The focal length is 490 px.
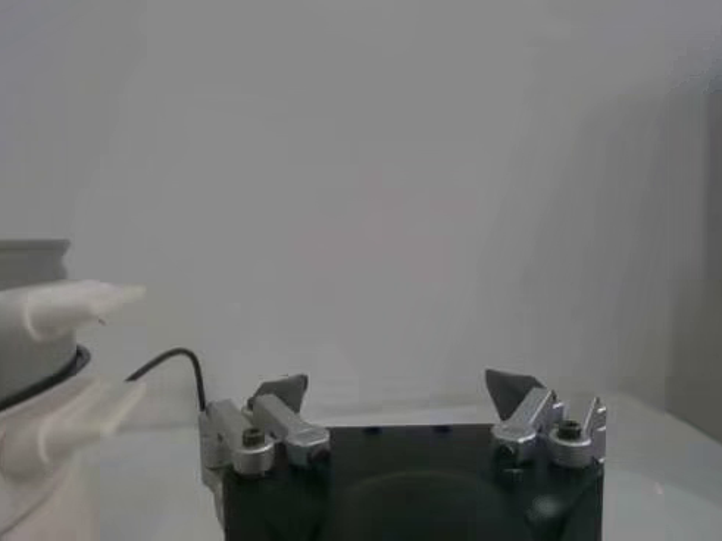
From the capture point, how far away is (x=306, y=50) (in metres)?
0.557

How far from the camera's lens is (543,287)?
0.599 m

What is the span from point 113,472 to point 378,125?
451 millimetres

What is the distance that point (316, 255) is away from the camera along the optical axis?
1.899ft

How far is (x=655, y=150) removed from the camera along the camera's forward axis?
59.5 cm

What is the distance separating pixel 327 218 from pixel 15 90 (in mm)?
360

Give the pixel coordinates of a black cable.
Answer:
(183, 352)

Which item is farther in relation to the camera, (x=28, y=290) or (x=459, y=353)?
(x=459, y=353)

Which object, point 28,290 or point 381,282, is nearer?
point 28,290

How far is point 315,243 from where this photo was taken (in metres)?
0.578

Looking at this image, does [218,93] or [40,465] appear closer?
[40,465]

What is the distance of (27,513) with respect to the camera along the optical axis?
242mm

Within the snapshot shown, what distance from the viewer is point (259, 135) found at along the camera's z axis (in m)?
0.563

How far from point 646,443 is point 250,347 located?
0.433 meters

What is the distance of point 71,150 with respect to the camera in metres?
0.554

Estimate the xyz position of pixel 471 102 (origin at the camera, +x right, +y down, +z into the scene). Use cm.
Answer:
(13.2, -20.0, 57.6)

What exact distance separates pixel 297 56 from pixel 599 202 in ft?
1.323

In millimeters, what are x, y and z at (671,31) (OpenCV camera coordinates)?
(386, -298, 585)
